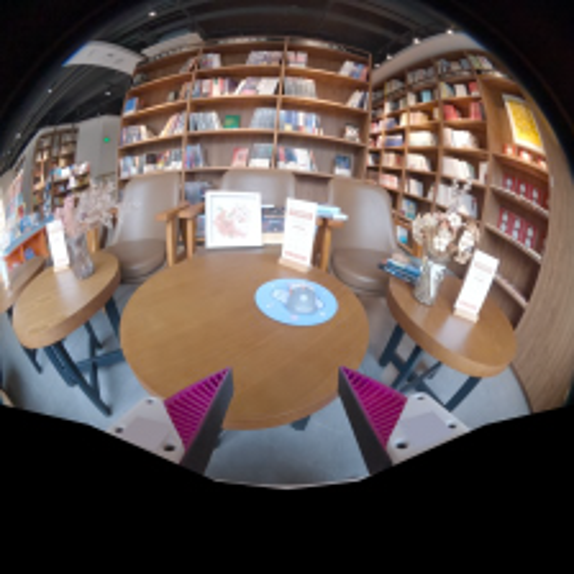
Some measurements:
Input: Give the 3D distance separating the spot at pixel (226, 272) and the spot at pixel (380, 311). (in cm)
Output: 126 centimetres.
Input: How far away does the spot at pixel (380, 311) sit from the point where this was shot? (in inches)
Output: 60 inches.
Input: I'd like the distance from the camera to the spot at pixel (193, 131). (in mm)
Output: 1574 millimetres.
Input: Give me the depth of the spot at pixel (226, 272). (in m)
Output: 0.65 metres.
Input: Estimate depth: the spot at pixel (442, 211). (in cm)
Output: 209 centimetres.
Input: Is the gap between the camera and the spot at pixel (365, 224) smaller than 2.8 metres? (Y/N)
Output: Y.
